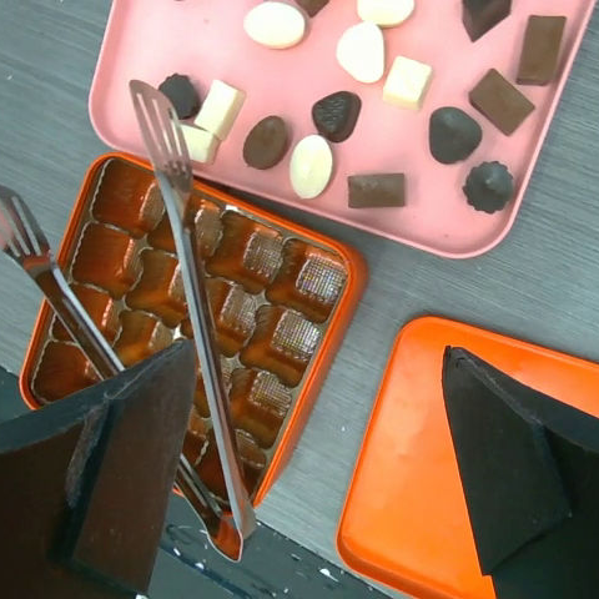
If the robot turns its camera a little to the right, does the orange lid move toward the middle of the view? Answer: yes
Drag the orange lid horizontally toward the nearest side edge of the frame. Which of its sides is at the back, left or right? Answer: left
